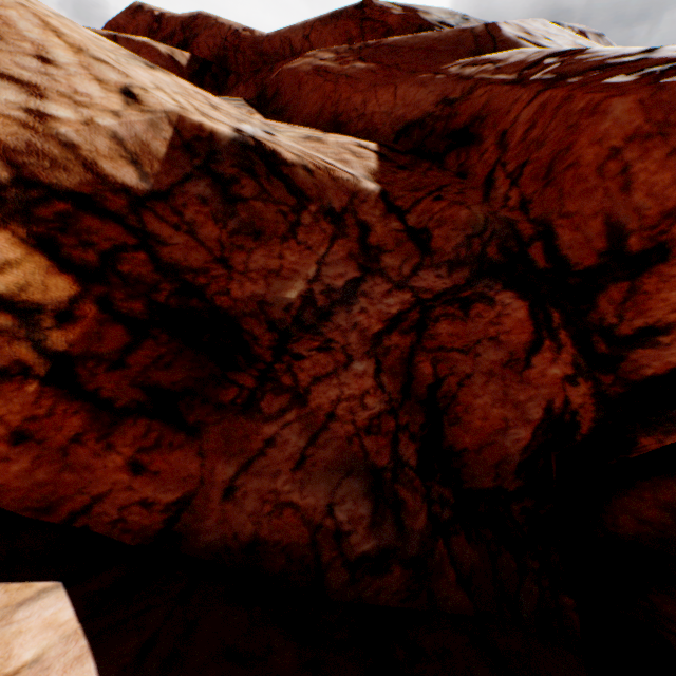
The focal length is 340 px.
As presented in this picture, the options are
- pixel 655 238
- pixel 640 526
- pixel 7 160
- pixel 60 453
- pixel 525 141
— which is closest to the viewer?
pixel 7 160

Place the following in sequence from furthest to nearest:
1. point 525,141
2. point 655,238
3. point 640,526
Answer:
point 640,526 > point 525,141 > point 655,238

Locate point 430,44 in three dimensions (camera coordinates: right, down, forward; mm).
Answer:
(2506, -7947, 9164)

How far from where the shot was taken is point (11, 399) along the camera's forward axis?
3.38 m

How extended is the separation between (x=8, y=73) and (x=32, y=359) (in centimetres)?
308

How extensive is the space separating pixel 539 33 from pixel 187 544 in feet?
46.3

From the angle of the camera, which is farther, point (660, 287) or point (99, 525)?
point (660, 287)

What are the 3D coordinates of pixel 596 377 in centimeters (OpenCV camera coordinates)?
(378, 58, 495)

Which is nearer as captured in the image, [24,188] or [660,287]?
[24,188]

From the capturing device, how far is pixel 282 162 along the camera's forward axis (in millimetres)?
4914

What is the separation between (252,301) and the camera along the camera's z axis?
4.59 m

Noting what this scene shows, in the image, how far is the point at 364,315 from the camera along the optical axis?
491 centimetres

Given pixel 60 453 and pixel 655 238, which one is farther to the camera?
pixel 655 238

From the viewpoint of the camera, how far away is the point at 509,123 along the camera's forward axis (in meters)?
5.77

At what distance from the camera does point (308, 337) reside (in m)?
4.80

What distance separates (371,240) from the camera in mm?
5277

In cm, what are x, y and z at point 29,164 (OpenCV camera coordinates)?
(-300, -169, 328)

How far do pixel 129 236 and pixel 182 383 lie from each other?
2014 mm

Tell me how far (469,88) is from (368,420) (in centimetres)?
681

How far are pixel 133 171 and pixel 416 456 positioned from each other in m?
5.23

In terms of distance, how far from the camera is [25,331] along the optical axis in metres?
3.31

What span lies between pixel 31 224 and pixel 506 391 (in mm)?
6170

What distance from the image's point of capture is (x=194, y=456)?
4.16 metres
